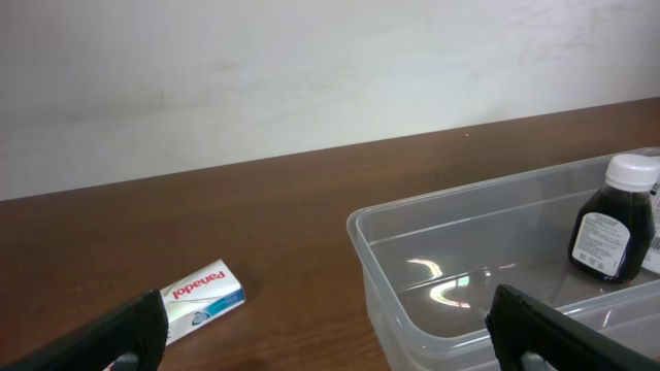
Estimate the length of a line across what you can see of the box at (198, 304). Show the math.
True span ≈ 4.6 cm
Endpoints: (184, 278), (208, 322)
Span in the image = √((208 − 184)² + (322 − 278)²) = 50 px
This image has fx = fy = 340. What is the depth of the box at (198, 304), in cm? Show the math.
Distance from the camera = focal length × true span ÷ span in the image = 340 × 4.6 ÷ 50 = 31.3 cm
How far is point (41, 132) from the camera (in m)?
0.526
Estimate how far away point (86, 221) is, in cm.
48.3
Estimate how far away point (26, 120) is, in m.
0.513
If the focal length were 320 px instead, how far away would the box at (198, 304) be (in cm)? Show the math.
Distance from the camera = focal length × true span ÷ span in the image = 320 × 4.6 ÷ 50 = 29.4 cm
